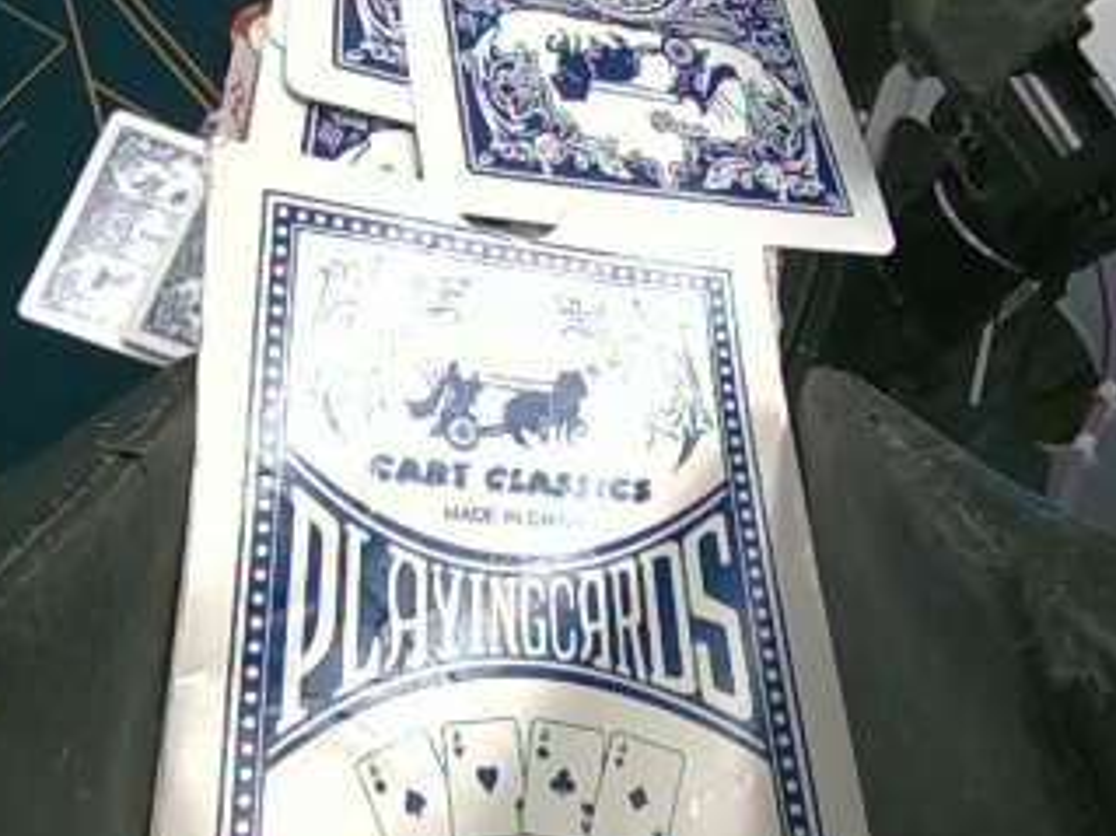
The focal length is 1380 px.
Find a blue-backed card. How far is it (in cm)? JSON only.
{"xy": [617, 40], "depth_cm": 17.4}
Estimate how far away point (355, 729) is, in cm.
11.6
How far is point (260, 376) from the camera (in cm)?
12.8
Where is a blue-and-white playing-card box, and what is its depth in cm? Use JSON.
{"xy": [509, 792], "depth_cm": 11.8}
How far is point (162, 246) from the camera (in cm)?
48.8
